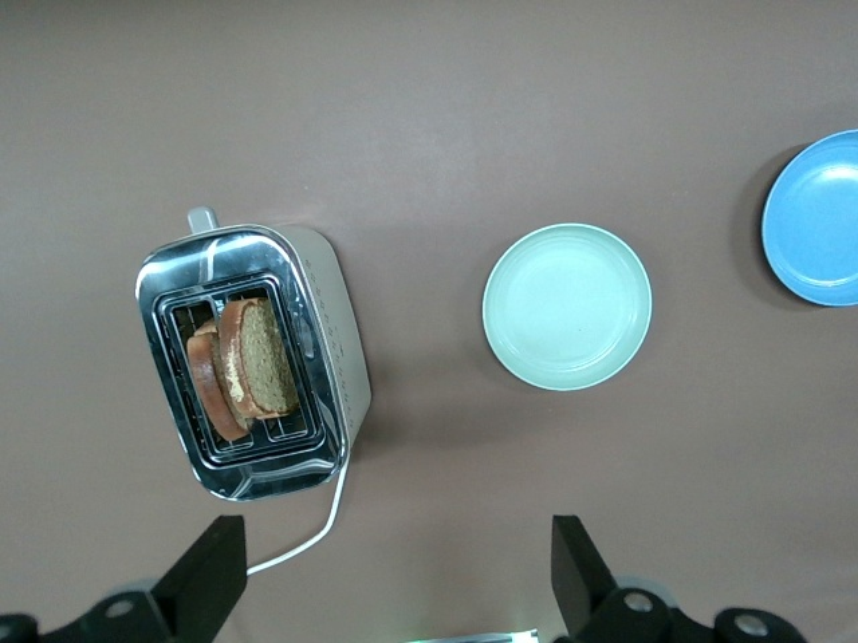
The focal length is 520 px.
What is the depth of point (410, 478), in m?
0.68
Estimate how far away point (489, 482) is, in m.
0.68
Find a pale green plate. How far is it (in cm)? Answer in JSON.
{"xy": [569, 307], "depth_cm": 62.6}
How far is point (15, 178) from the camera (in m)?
0.61
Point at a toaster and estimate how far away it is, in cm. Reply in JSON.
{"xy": [330, 335], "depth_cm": 48.9}
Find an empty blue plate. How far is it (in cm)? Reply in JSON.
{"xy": [818, 216], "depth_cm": 60.1}
